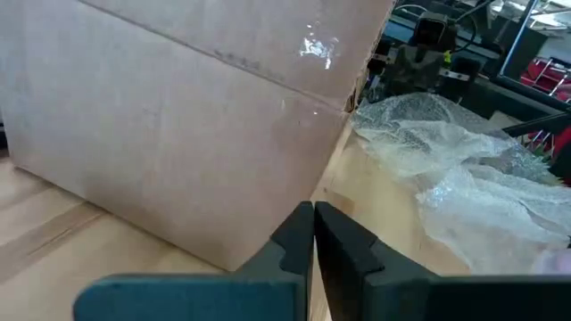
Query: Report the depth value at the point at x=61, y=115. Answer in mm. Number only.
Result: 198
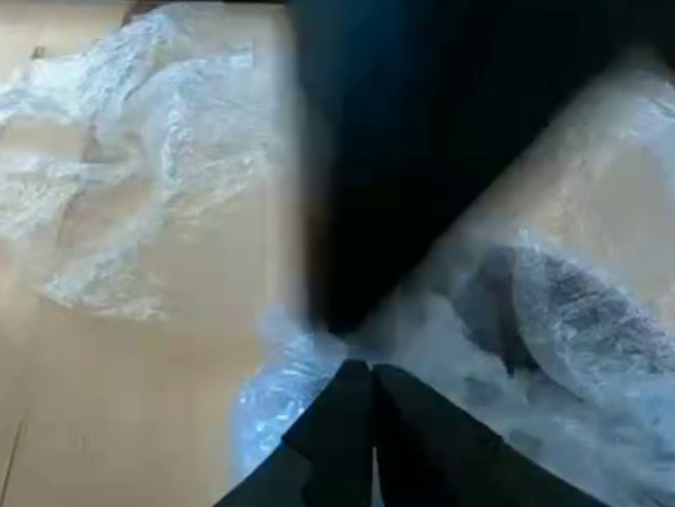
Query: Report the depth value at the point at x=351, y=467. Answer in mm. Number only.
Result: 66
